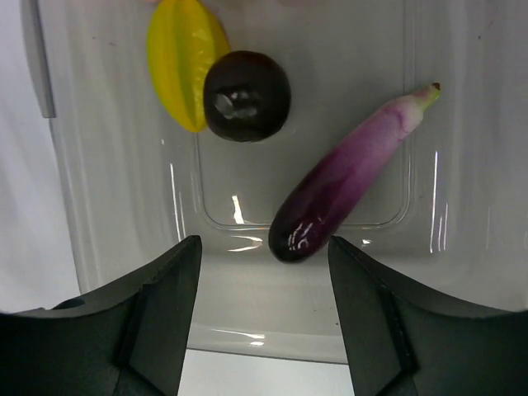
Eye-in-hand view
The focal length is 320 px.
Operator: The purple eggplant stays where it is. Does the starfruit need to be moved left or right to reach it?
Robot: right
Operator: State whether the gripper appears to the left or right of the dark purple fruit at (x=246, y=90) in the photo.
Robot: right
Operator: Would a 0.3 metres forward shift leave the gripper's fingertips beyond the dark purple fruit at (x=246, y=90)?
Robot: Yes
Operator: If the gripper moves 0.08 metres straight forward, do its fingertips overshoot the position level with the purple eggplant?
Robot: Yes
